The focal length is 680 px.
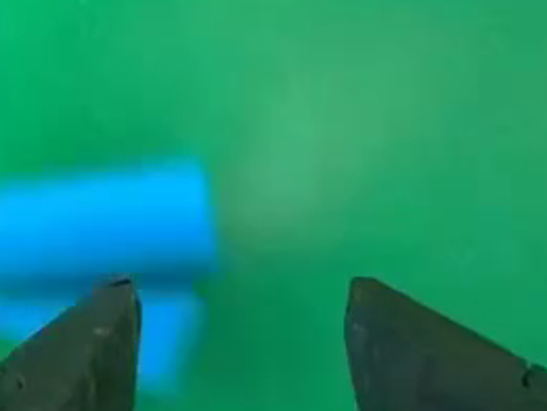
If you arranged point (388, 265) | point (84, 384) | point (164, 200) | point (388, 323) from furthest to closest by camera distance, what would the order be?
1. point (388, 265)
2. point (164, 200)
3. point (388, 323)
4. point (84, 384)

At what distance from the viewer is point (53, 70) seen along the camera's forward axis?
7.93 inches

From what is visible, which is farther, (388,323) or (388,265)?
(388,265)

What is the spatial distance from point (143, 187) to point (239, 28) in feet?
0.19

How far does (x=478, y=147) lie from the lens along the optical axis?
225 mm

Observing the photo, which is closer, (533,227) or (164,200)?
(164,200)

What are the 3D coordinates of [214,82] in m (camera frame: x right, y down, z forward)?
(-0.019, -0.038, 0.210)

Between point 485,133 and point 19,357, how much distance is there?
184 millimetres

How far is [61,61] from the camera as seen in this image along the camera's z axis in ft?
0.66

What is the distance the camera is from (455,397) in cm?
7.5

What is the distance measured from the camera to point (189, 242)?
0.20 metres

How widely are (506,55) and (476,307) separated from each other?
8.1 cm

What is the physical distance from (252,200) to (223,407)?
0.215 ft

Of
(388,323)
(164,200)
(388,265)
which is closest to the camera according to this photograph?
(388,323)

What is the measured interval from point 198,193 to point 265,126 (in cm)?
3.2

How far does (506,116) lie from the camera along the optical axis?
22.6 cm

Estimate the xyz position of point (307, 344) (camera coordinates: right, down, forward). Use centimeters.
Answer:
(1.0, 4.4, 21.7)

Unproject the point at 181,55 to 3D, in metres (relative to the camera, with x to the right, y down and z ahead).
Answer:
(-0.029, -0.047, 0.208)

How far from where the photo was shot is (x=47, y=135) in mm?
202

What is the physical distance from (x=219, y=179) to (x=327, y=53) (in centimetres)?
5.2

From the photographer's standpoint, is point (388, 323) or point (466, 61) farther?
point (466, 61)

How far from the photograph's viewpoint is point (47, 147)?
7.94 inches

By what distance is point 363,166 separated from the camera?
0.22 metres
